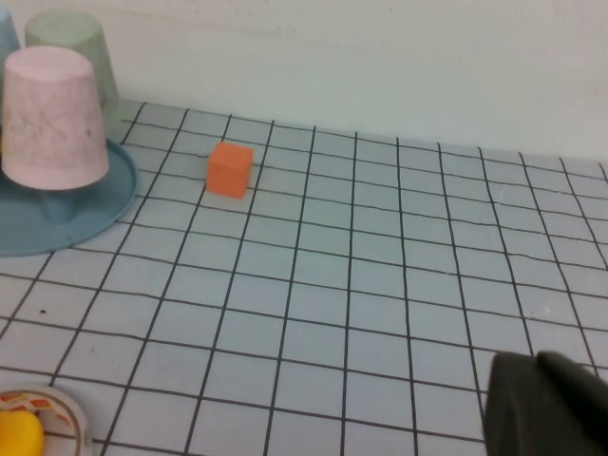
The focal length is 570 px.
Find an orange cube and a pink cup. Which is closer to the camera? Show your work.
Orange cube: pixel (229, 166), depth ≈ 54.1 cm
Pink cup: pixel (53, 137), depth ≈ 41.6 cm
Depths: 41.6 < 54.1
Answer: pink cup
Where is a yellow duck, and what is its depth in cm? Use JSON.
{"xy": [22, 434], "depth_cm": 32.9}
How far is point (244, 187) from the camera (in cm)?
55.7
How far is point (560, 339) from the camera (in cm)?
47.9
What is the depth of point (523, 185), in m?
0.646
